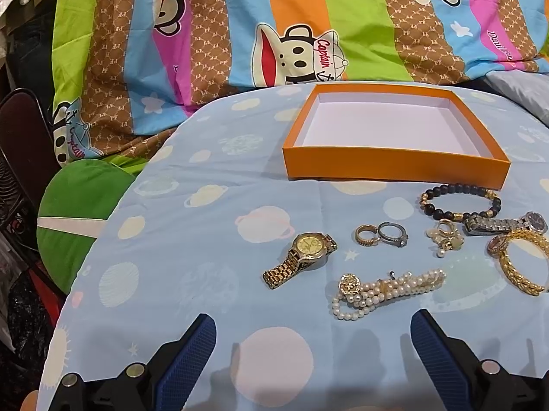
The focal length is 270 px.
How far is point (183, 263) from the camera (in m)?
0.19
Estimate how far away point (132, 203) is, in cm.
25.9
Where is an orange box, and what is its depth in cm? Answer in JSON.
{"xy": [350, 131], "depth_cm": 29.4}
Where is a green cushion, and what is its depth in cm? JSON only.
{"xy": [89, 187], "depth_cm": 37.3}
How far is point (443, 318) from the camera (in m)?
0.14
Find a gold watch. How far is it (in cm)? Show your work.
Location: (310, 248)
Edges: (262, 277), (328, 235)
Span in pixels = sqrt((328 - 262)**2 + (277 - 235)**2) = 78 px
Actual span ~ 5.2 cm
Depth = focal length * actual span / span in pixels = 270 * 5.2 / 78 = 18.0 cm
